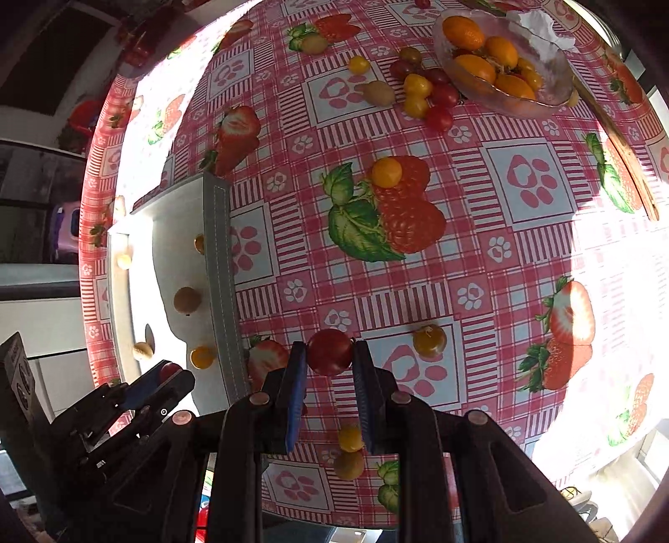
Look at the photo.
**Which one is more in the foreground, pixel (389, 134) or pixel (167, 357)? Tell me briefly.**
Looks like pixel (389, 134).

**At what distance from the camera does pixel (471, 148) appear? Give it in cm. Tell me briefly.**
Maybe 15.3 cm.

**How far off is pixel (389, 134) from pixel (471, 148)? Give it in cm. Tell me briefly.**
6.6 cm or so.

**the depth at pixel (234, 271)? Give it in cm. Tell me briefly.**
Around 21.7 cm.

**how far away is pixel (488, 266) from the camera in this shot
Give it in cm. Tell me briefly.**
Around 15.4 cm.

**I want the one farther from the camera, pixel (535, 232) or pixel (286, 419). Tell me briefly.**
Pixel (535, 232) is more distant.

